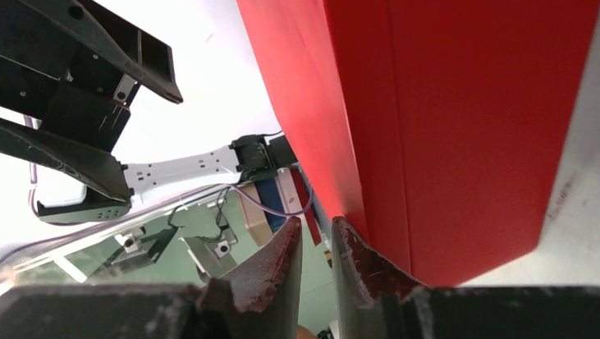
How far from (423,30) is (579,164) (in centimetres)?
6.9

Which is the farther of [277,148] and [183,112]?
[183,112]

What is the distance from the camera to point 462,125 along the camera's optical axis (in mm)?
88

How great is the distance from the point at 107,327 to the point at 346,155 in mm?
69

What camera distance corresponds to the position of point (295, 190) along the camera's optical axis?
1128 millimetres

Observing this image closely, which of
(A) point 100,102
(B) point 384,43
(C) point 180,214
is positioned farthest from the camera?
(C) point 180,214

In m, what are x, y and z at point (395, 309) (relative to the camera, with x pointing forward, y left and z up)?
(0.039, -0.011, -0.016)

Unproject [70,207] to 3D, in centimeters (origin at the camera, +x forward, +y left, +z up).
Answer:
(53.5, 33.8, -5.6)

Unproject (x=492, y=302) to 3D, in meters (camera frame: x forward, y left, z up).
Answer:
(0.032, -0.018, -0.013)

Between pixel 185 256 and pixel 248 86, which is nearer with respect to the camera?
pixel 248 86

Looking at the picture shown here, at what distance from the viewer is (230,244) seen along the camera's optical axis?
124.0 centimetres

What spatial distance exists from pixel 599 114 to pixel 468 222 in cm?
4.6

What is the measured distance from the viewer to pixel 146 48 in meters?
0.26

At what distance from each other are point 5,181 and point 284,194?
71.6 centimetres

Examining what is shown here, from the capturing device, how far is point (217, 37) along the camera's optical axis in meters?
0.87

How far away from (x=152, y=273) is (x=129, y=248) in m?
0.11

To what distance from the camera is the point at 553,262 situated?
0.12 m

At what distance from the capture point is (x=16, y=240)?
3.325 feet

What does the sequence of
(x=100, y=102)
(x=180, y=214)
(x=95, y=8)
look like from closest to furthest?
(x=95, y=8)
(x=100, y=102)
(x=180, y=214)

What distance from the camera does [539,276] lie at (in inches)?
5.34

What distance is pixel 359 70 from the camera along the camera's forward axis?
2.86 inches

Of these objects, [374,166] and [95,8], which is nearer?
[374,166]

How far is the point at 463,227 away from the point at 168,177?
58.9cm
